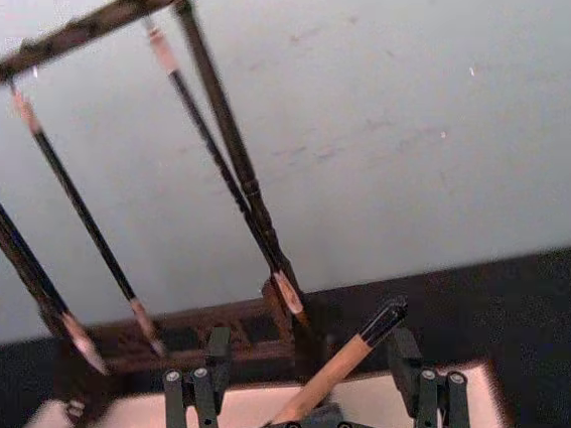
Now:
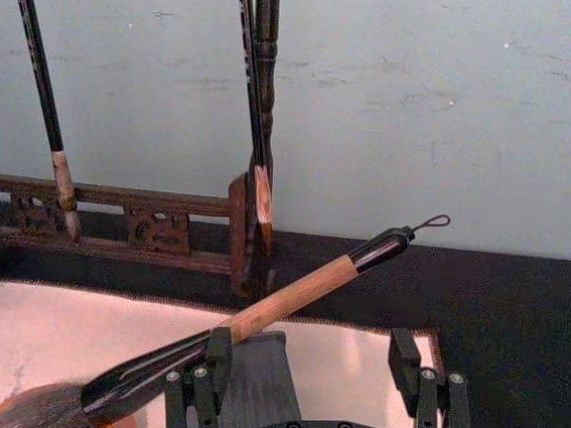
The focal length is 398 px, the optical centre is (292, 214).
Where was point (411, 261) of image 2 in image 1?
[462, 287]
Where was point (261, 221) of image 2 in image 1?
[294, 312]
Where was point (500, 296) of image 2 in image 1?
[554, 300]
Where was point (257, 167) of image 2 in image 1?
[275, 274]
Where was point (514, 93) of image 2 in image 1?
[498, 106]
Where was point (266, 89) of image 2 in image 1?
[260, 212]
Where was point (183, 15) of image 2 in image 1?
[196, 145]
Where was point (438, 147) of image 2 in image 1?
[448, 174]
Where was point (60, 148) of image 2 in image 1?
[133, 296]
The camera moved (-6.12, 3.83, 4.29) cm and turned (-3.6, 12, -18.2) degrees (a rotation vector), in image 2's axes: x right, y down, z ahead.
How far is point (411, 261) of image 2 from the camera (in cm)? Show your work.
Match in image 1: (462, 287)
Lens distortion: small
Without the rotation = (462, 287) rotated by (3.6, -12, 18.2) degrees = (345, 292)
Disparity in x = 345 - 411 = -66 px
Pixels from centre = 345 - 292 = 53 px
Depth = (focal length * move right - pixels from centre * move ahead) / disparity = (398 * (-6.12) - 53 * 4.29) / (-66) = (-2435.76 - 227.37) / (-66) = -2663.13 / (-66) = 40.4 cm
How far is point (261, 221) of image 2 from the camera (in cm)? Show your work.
Match in image 1: (294, 312)
Lens distortion: small
Without the rotation = (294, 312) rotated by (3.6, -12, 18.2) degrees = (184, 271)
Disparity in x = 184 - 261 = -77 px
Pixels from centre = 184 - 292 = -108 px
Depth = (focal length * move right - pixels from centre * move ahead) / disparity = (398 * (-6.12) - (-108) * 4.29) / (-77) = (-2435.76 - (-463.32)) / (-77) = -1972.44 / (-77) = 25.6 cm
